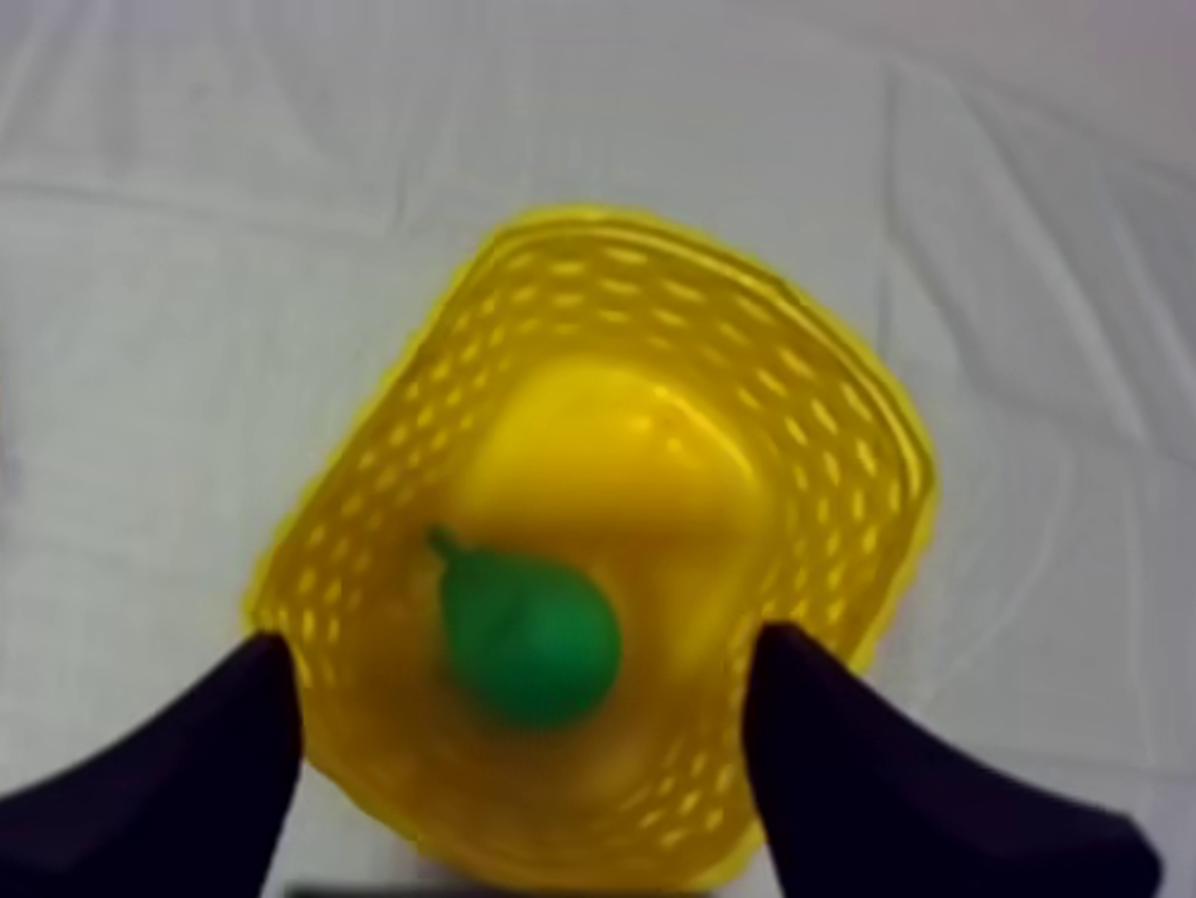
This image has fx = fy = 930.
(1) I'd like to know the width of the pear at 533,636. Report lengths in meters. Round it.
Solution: 0.07 m
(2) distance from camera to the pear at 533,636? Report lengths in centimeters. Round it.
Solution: 33 cm
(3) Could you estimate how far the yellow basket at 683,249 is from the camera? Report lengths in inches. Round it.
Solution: 12 in
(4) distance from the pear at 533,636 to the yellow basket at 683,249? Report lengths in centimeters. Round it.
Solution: 15 cm
